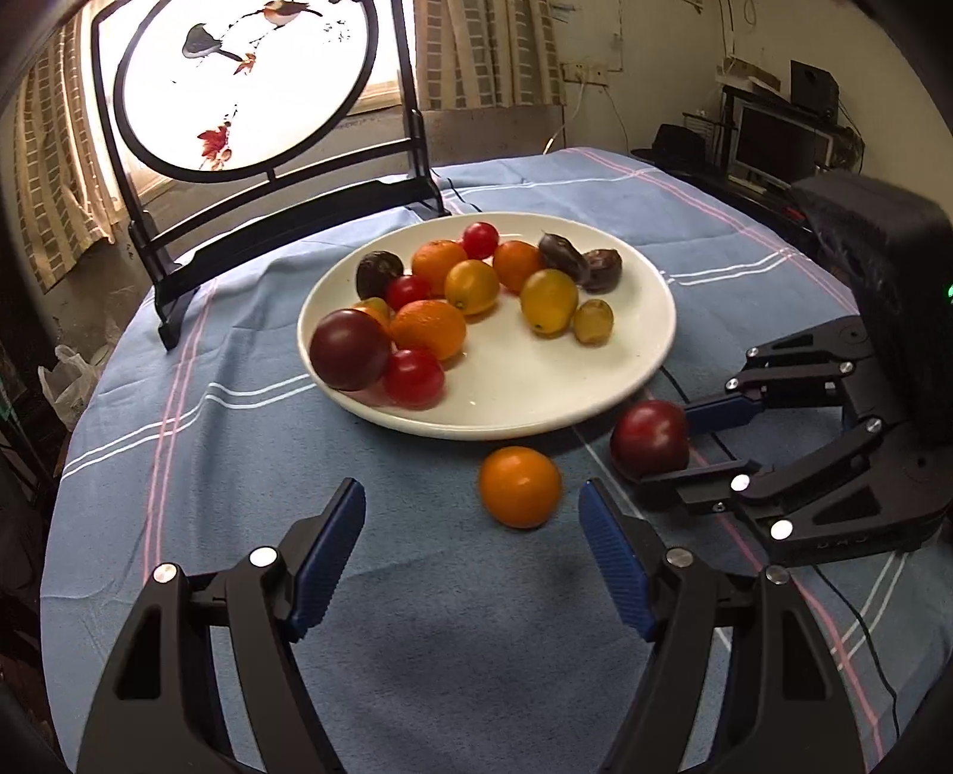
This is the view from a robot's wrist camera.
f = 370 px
Prompt: Does dragging the red fruit at (650, 436) rightward take it away from the middle of the image?
Response: Yes

Prompt: If I put my fingers on the right side of the dark wrinkled fruit at (379, 267), from the camera's view, are they between the dark wrinkled fruit at (379, 267) and the red fruit at (650, 436)?
Response: Yes

Prompt: If this image loads line by line from the bottom up, which of the red fruit at (650, 436) or the dark wrinkled fruit at (379, 267) appears on screen first?
Response: The red fruit

